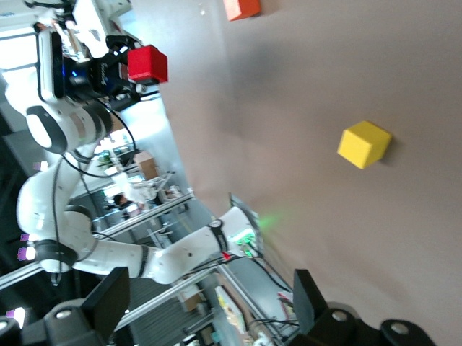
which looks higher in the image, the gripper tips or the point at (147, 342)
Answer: the gripper tips
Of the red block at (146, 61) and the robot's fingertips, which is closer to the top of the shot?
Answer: the red block at (146, 61)
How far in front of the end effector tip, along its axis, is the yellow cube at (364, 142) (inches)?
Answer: 10.2 in
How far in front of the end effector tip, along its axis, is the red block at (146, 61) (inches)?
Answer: 12.4 in
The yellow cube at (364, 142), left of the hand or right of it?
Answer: right
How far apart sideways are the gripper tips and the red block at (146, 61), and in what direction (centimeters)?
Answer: 12.6 cm to the left
